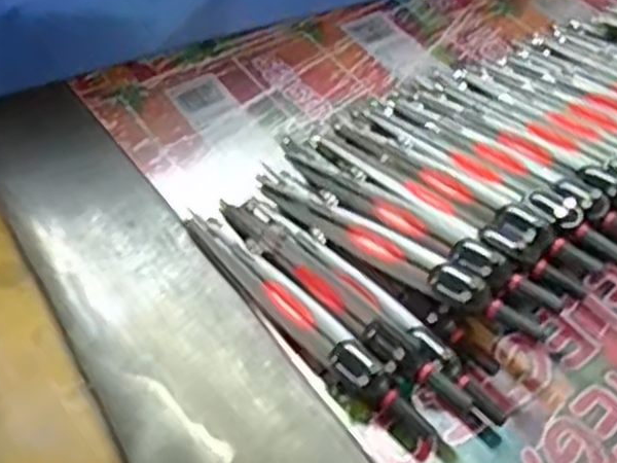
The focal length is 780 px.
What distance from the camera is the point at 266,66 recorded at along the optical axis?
1.332ft

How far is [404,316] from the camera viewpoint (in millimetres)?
305

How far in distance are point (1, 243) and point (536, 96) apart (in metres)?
0.256

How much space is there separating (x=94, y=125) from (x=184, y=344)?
12.6cm

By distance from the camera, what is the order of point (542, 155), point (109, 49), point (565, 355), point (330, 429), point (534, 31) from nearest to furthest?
point (330, 429), point (565, 355), point (542, 155), point (109, 49), point (534, 31)

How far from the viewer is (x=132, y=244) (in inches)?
12.67

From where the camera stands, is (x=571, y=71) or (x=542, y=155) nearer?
(x=542, y=155)

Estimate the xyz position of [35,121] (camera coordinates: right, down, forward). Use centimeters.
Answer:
(-12.8, -5.1, 35.4)

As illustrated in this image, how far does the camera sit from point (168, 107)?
0.379 meters

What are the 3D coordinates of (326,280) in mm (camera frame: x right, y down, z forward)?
(6, 19, 313)

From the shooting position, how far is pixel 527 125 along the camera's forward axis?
37.1 cm

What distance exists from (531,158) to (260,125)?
0.406 ft

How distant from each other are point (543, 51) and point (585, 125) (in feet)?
0.223

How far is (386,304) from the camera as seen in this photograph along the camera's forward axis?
0.308 meters

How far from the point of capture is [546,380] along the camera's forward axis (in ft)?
1.007

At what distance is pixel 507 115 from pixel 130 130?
0.584ft

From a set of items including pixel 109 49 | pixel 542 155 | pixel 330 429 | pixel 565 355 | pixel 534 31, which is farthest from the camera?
pixel 534 31

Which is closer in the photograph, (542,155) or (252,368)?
(252,368)

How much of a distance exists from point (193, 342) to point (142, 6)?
17.6cm

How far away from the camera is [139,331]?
0.962 feet

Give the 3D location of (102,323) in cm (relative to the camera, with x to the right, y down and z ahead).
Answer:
(-7.7, 3.4, 29.1)

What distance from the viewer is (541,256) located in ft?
1.018
